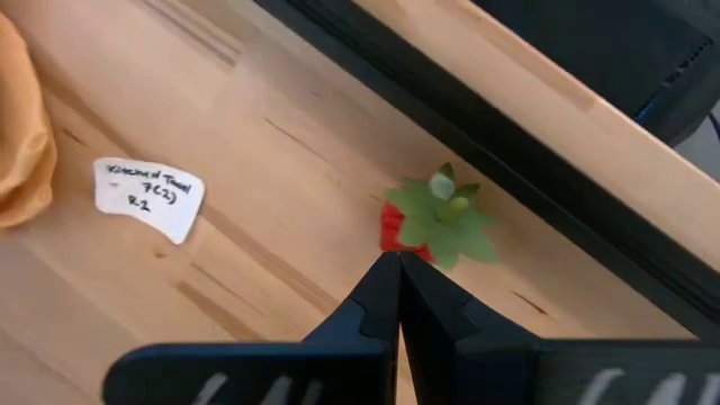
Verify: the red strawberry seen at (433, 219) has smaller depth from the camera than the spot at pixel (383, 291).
no
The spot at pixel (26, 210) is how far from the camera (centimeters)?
17.4
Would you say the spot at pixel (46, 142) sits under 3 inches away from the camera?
no
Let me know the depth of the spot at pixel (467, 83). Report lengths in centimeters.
13.8
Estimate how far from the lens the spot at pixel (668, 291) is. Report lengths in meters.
0.133
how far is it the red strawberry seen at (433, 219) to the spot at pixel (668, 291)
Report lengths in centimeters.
8.9
